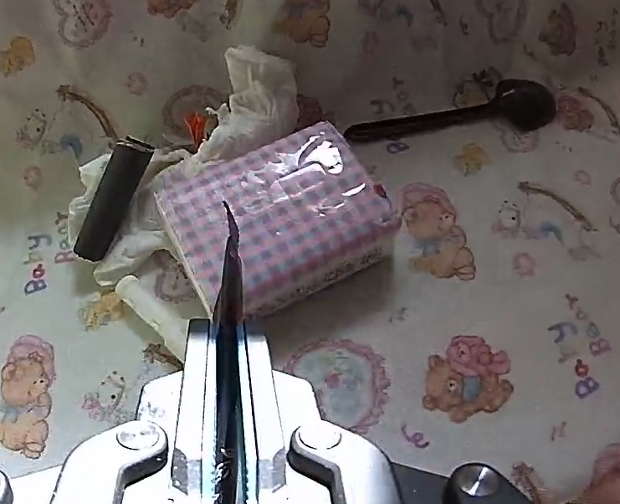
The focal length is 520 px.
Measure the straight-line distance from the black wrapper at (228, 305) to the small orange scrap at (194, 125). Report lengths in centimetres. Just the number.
11.0
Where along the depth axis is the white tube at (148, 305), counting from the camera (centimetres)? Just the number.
17.8
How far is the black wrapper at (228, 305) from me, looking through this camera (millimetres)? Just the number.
125
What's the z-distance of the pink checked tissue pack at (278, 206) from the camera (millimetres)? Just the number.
174
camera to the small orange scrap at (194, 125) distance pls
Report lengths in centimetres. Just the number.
20.8
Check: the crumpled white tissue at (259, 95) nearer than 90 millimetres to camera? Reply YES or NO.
NO
